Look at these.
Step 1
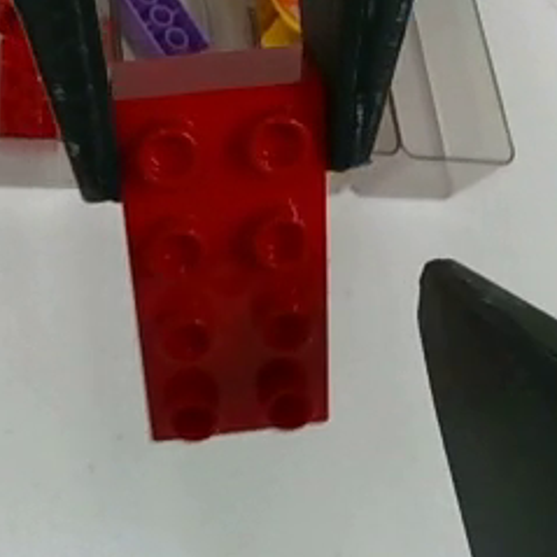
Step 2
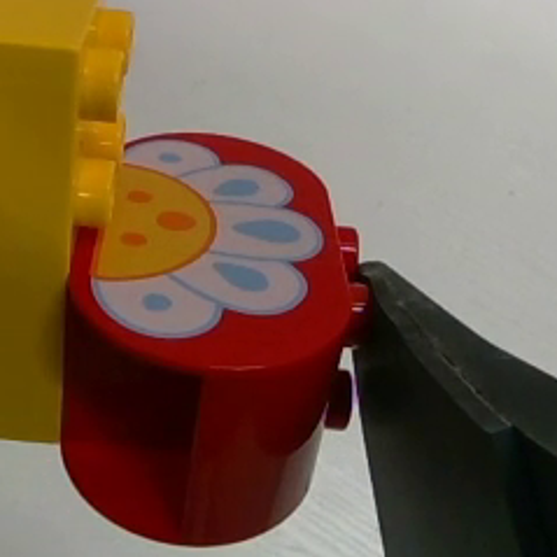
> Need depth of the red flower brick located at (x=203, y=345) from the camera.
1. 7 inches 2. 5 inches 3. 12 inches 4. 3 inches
2. 5 inches
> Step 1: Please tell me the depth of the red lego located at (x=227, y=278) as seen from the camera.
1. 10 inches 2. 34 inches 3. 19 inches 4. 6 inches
4. 6 inches
